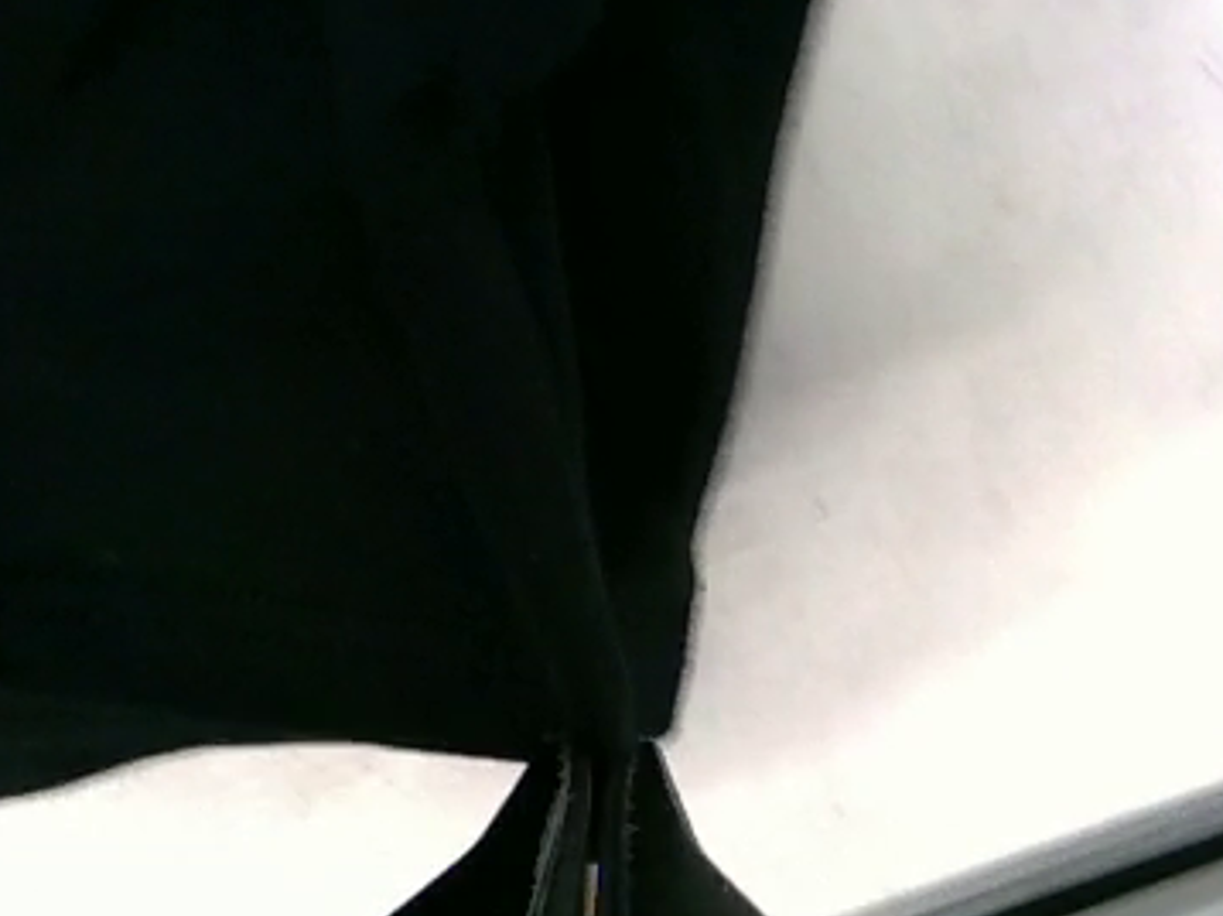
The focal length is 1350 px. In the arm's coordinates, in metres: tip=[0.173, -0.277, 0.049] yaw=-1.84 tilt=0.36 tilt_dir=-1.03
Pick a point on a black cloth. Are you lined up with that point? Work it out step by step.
Black cloth: at (169, 217)
Spot straight below the gripper: (598, 712)
Error right in the picture ≈ -0.039 m
Error up in the picture ≈ 0.055 m
Picture right, in the arm's axes = (cos(yaw), sin(yaw)) = (cos(-1.84), sin(-1.84)) = (-0.266, -0.964)
Picture up, in the arm's axes = (-sin(yaw), cos(yaw)) = (0.964, -0.266)
Move = error right × picture right + error up × picture up = -0.039 × (-0.266, -0.964) + 0.055 × (0.964, -0.266) = (0.063, 0.023) m
New position = tip + move = (0.173, -0.277) + (0.063, 0.023) = (0.236, -0.254) m
Length of the move = √(0.063² + 0.023²) = 0.067 m
Lined up (within 0.02 m)? 0.067 ≥ 0.02, so no
